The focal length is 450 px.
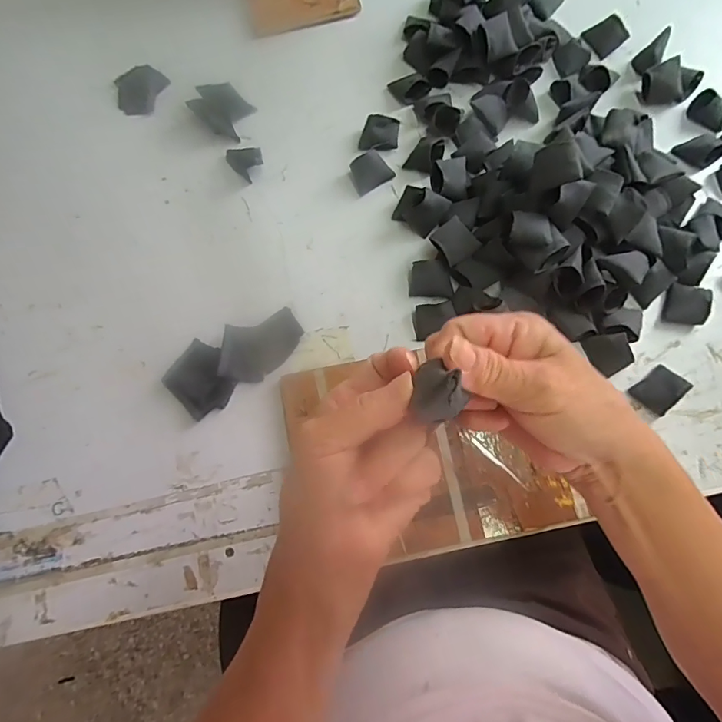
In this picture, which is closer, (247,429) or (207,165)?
(247,429)

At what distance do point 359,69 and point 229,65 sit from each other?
16.3 cm

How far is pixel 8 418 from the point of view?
0.44 meters

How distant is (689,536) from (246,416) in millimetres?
347

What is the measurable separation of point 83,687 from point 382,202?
1.30 m

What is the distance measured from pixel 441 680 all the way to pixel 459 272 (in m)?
0.35

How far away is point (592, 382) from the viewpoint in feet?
0.70

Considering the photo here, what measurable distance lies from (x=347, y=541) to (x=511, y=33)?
0.57m

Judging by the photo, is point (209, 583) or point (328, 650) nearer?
point (328, 650)

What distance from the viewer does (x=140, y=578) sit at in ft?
1.31

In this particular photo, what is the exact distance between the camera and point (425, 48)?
0.53 meters

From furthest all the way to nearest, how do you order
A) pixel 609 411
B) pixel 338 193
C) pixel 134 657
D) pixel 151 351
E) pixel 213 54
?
1. pixel 134 657
2. pixel 213 54
3. pixel 338 193
4. pixel 151 351
5. pixel 609 411

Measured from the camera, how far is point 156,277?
19.04 inches

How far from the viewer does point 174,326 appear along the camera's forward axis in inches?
18.16

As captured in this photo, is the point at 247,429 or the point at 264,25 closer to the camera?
the point at 247,429

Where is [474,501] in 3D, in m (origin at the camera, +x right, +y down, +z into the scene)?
(0.101, 0.124, 0.396)

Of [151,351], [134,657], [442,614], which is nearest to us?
[442,614]

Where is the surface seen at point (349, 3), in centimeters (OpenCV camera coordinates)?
(-1.5, -45.9, 57.4)

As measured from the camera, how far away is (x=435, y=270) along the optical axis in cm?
45.1

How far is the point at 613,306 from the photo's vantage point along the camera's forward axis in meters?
0.44

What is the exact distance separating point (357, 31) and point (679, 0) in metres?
0.41

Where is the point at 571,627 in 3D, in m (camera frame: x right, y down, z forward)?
(0.198, 0.251, 0.421)

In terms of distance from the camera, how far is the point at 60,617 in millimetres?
392
